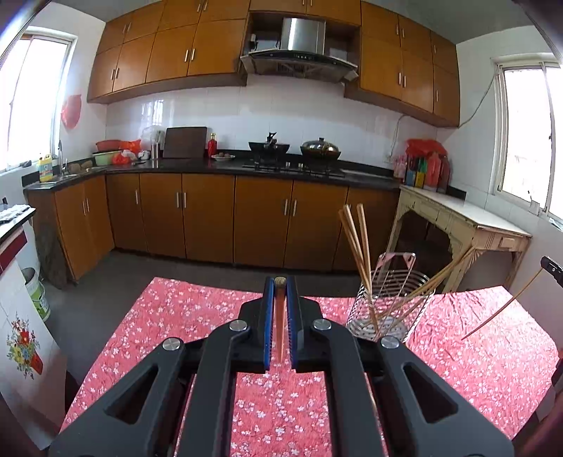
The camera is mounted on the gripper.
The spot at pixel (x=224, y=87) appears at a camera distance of 1.60 m.
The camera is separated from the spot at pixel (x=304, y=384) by 0.27 m.
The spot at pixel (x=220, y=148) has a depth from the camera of 1.80 m.
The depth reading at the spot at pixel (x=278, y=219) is 1.47 m.
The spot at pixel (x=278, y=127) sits 1.75 m from the camera.
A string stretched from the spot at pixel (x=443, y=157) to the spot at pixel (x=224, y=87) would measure 2.10 m.
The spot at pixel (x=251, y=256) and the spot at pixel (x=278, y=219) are 0.36 m apart.
